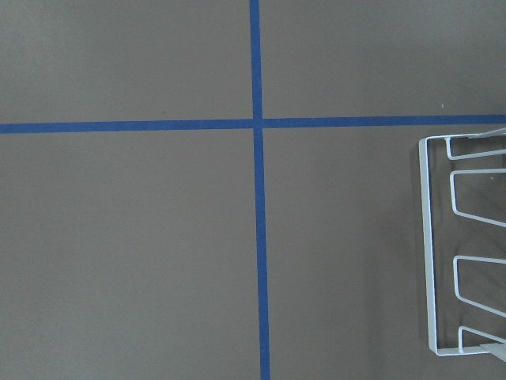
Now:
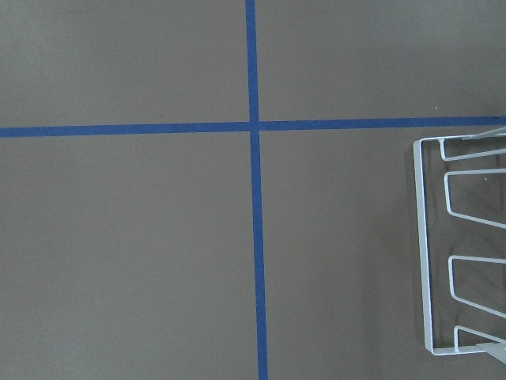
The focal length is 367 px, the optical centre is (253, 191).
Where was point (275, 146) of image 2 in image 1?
[279, 143]
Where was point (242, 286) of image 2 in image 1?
[244, 285]
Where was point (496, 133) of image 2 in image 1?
[502, 132]
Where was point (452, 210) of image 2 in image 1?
[458, 210]
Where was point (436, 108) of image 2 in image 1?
[441, 106]
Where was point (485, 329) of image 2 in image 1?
[489, 330]
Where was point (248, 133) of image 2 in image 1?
[251, 130]
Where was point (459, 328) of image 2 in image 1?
[464, 329]
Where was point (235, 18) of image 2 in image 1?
[238, 13]
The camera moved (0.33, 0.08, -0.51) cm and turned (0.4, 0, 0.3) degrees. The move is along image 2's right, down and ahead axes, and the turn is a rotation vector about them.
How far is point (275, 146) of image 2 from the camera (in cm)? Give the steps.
Match in image 1: (279, 143)
Lens distortion: small
With the camera's turn undone = (279, 143) rotated by (-0.4, 0, -0.3) degrees = (279, 145)
Disparity in x = 279 - 275 = 4 px, too small to triangulate
Depth by eye ≈ 39.2 cm
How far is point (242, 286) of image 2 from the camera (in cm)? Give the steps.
Match in image 1: (244, 285)
Lens distortion: small
With the camera's turn undone = (244, 285) rotated by (-0.4, 0, -0.3) degrees = (244, 288)
Disparity in x = 244 - 242 = 2 px, too small to triangulate
Depth by eye ≈ 39.0 cm
